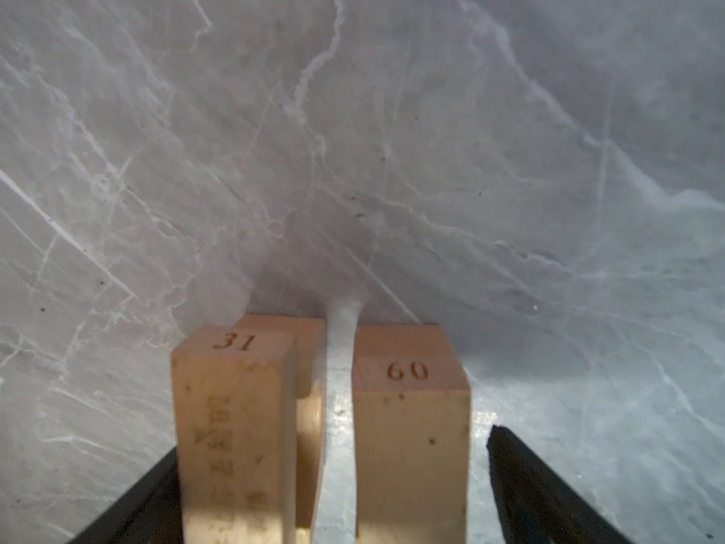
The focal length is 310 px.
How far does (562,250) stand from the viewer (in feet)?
0.34

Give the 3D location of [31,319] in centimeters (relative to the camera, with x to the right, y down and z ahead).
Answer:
(-12.4, 1.7, 11.3)

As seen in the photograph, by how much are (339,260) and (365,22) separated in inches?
2.60

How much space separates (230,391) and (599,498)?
0.14 m

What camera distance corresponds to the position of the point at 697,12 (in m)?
0.09

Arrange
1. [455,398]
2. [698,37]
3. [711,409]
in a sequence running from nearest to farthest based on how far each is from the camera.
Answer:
[455,398], [698,37], [711,409]

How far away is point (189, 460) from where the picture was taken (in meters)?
0.07

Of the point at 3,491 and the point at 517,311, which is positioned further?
the point at 3,491

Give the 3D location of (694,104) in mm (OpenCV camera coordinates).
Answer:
(94, -44, 92)

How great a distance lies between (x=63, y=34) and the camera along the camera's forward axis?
0.09 m

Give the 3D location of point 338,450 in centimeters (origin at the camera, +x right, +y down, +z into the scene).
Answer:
(-0.9, 6.4, 12.1)

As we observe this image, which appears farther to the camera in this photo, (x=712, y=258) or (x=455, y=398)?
(x=712, y=258)

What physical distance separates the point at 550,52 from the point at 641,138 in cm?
3.6

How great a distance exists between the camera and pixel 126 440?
0.12 meters

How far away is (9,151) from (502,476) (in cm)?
18.1

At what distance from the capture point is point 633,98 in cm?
9.2

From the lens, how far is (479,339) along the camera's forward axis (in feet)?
0.36

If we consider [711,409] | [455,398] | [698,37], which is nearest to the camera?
[455,398]

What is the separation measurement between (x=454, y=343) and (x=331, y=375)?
0.147 feet

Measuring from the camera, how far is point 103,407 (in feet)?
0.40

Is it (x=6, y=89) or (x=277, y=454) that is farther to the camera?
(x=6, y=89)

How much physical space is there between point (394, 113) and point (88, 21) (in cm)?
9.6

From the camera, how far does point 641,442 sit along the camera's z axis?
4.60 inches
